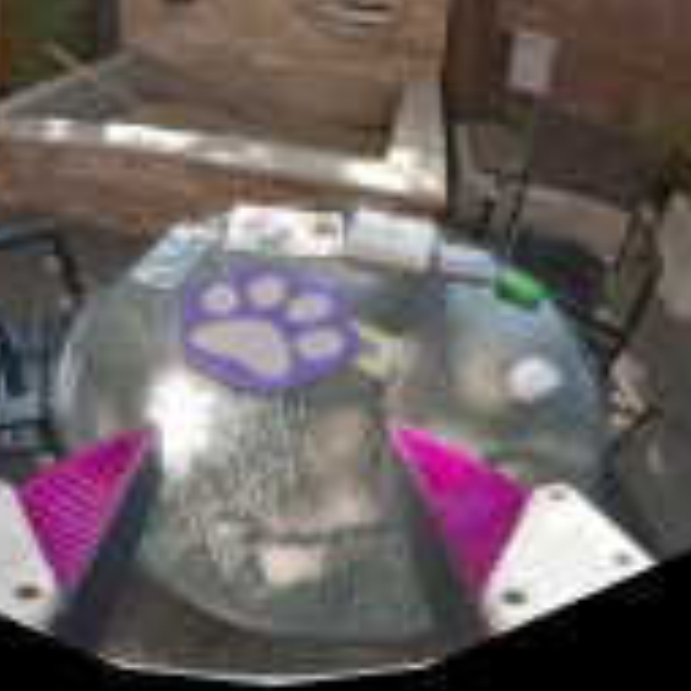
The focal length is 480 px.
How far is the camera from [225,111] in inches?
125.20

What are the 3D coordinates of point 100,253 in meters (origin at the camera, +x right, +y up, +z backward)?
(-1.101, 0.391, -1.923)

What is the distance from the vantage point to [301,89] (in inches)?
122.74

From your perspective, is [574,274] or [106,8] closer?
[574,274]

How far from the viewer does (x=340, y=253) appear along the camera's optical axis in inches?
32.57

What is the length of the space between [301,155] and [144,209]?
0.763 m

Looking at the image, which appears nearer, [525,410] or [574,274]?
[525,410]

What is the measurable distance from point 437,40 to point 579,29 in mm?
1170

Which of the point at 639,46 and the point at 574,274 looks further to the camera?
the point at 639,46

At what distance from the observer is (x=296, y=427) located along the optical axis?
1.849 feet

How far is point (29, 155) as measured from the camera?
1.807 metres

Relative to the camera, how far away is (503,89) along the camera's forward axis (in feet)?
9.991

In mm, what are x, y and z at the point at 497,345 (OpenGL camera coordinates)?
(235, -7, -709)

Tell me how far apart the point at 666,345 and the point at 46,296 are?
283.1cm

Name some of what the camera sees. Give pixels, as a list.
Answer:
- round glass table (263, 465)

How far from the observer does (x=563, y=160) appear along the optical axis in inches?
57.97

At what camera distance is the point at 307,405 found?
589mm

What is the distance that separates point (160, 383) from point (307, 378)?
0.189 m
